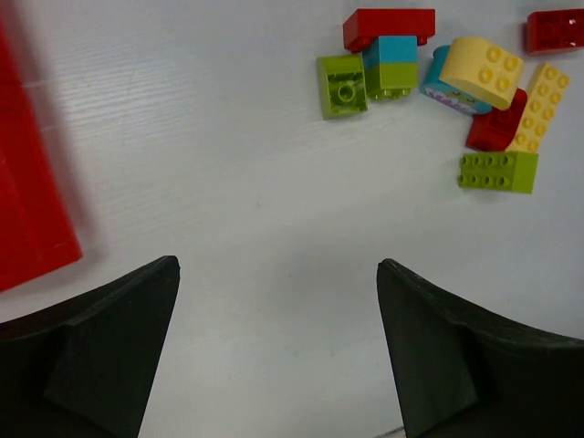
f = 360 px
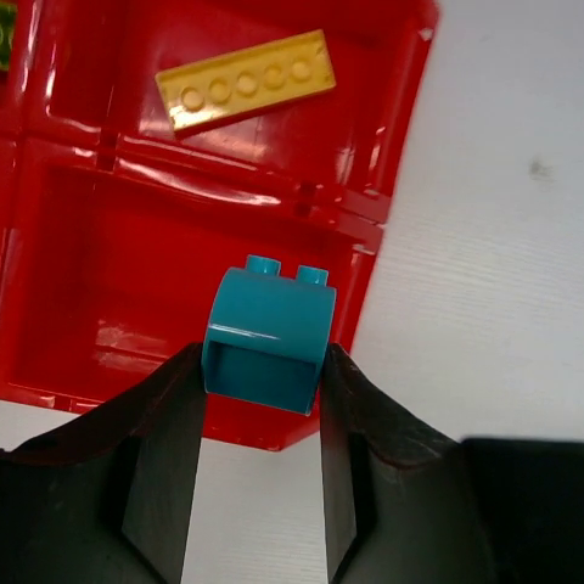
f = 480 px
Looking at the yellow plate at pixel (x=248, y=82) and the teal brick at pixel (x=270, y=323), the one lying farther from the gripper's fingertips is the yellow plate.
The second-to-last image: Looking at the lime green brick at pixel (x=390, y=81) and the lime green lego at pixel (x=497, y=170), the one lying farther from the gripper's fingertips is the lime green lego.
